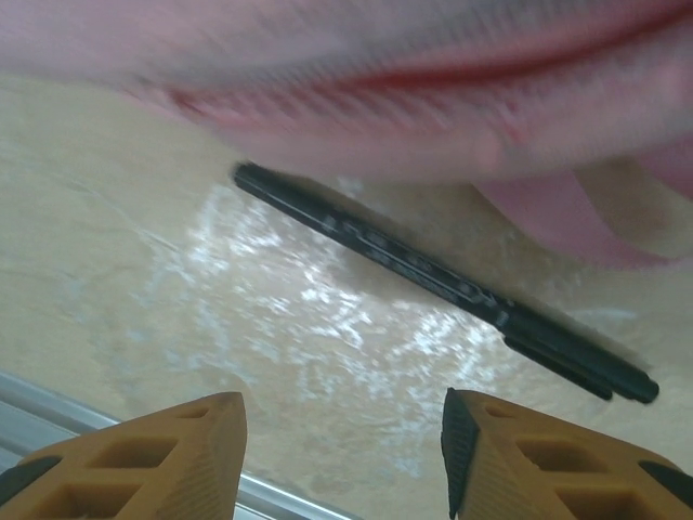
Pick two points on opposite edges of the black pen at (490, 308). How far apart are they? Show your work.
Real size ≈ 14.4 cm
Opposite edges: (235, 166), (653, 400)
Size in the image = √((653 − 235)² + (400 − 166)²) = 479 px
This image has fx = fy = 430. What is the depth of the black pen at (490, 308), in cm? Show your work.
Depth = focal length × real size / size in the image = 430 × 14.4 / 479 = 12.9 cm
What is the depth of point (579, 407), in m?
0.13
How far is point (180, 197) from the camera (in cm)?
14.9
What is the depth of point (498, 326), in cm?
12.8
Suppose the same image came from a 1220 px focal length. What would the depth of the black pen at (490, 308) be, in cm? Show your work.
Depth = focal length × real size / size in the image = 1220 × 14.4 / 479 = 36.7 cm
